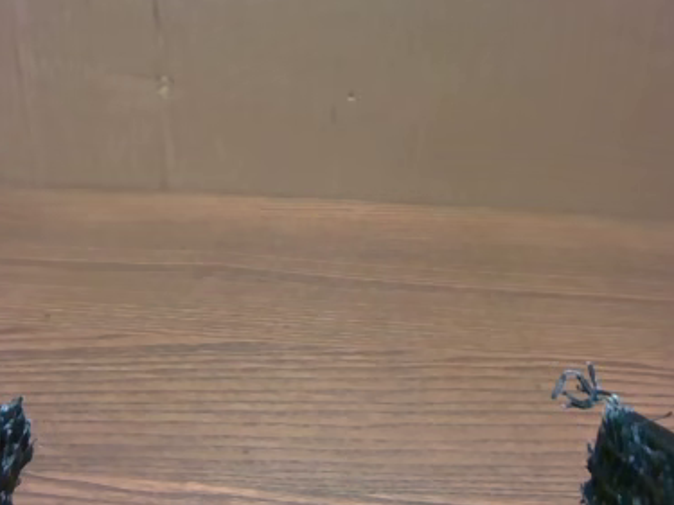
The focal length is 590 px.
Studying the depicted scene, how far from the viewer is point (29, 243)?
0.51 meters

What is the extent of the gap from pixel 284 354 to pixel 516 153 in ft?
1.16

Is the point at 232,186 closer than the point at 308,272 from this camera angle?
No

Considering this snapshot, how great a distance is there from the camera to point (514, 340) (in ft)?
1.41

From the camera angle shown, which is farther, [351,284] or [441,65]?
[441,65]

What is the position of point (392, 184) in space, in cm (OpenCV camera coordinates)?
(5.9, -7.4, 62.7)

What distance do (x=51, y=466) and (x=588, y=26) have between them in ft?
1.86

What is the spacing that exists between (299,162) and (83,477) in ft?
1.28

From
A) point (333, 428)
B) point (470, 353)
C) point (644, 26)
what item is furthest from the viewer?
point (644, 26)

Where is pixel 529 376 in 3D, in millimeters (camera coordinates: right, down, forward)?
(126, 81, 393)

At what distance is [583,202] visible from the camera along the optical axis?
2.089 ft

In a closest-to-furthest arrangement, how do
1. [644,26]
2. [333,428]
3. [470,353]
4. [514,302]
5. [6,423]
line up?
1. [6,423]
2. [333,428]
3. [470,353]
4. [514,302]
5. [644,26]

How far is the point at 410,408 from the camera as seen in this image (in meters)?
0.36

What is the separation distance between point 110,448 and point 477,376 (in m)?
0.23

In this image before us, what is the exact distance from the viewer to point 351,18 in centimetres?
54.8

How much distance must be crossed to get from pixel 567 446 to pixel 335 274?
223 mm

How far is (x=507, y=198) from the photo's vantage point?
635 millimetres

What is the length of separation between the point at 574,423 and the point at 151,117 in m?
0.47

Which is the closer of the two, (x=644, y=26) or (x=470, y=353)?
(x=470, y=353)

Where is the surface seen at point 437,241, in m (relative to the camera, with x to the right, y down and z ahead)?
(0.095, -0.011, 0.558)

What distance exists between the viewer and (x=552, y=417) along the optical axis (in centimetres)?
36.1

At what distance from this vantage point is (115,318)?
42.0 centimetres

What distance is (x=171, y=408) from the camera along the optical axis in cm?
34.6
